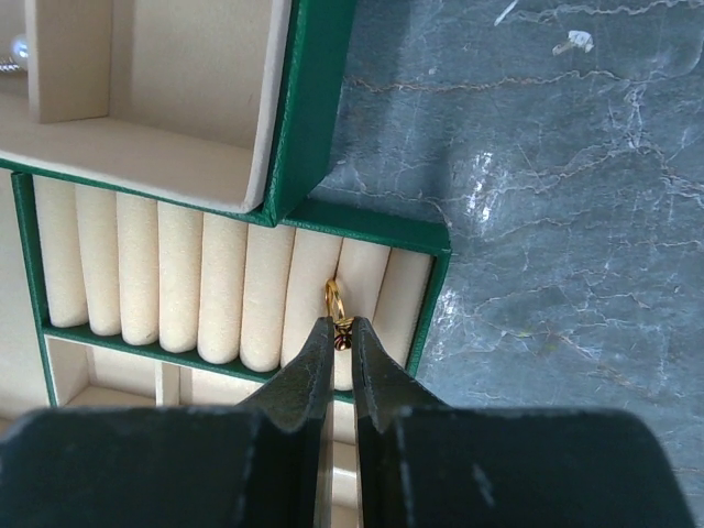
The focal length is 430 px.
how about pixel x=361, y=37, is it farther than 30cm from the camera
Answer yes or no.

no

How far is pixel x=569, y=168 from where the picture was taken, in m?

~0.140m

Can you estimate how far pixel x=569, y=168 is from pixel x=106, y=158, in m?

~0.137m

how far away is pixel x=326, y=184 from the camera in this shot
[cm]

~15.4cm

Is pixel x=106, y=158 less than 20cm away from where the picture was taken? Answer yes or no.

yes

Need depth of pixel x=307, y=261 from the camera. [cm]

~14.9cm

